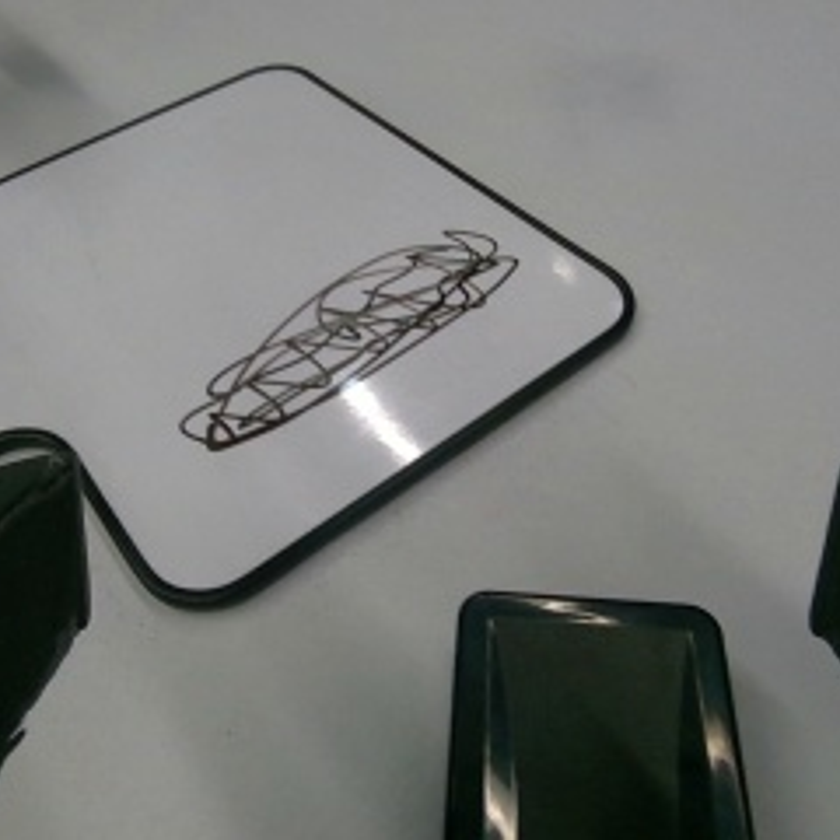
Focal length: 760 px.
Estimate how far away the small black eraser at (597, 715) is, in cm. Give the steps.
Physical span: about 4.9 cm
Edges: (453, 715), (733, 715)
Span in pixels = 733 - 453 = 280 px
Depth = focal length * physical span / span in pixels = 760 * 4.9 / 280 = 13.3 cm
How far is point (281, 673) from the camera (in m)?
0.170
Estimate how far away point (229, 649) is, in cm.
17.4
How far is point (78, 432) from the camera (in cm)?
21.4
